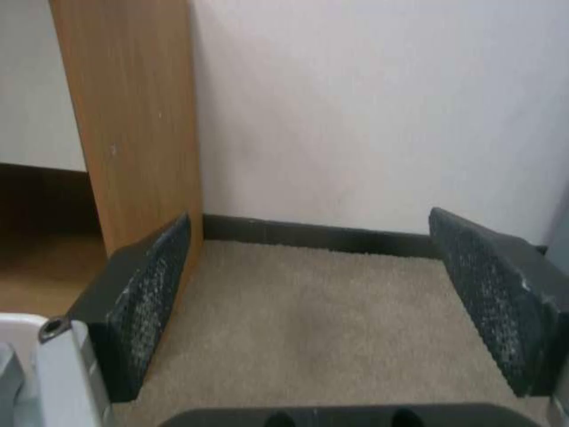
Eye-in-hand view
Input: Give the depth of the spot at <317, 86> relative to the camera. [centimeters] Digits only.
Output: 59.9
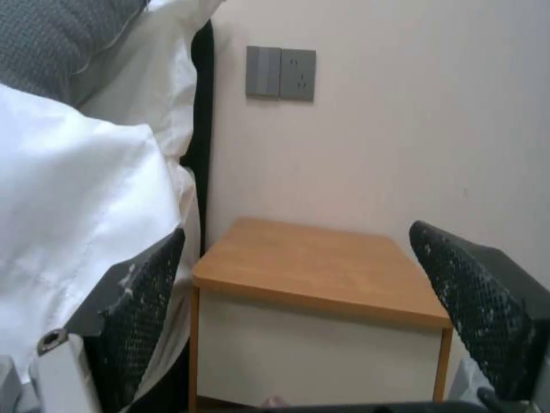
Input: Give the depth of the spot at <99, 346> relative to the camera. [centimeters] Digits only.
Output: 7.1
